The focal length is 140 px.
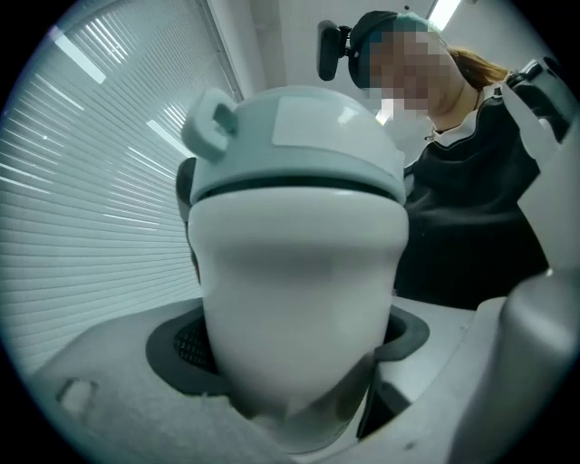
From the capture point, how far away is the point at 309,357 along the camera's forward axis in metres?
0.058

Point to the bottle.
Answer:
(299, 290)
